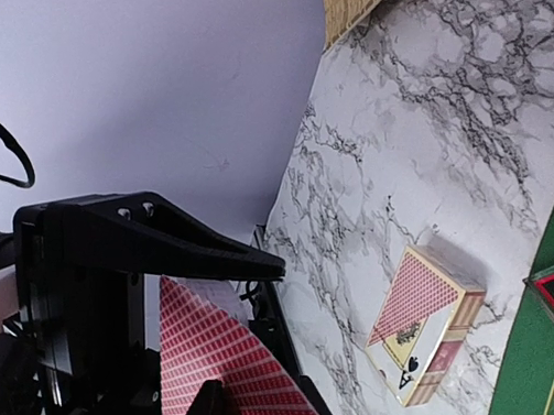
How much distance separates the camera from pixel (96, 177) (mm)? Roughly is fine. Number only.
552
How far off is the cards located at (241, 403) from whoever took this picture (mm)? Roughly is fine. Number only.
85
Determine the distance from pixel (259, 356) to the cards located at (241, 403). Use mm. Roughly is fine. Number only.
15
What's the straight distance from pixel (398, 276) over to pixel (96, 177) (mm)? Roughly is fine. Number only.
485
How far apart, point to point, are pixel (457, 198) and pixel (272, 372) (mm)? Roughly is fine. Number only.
199
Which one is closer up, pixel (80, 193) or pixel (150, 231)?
pixel (150, 231)
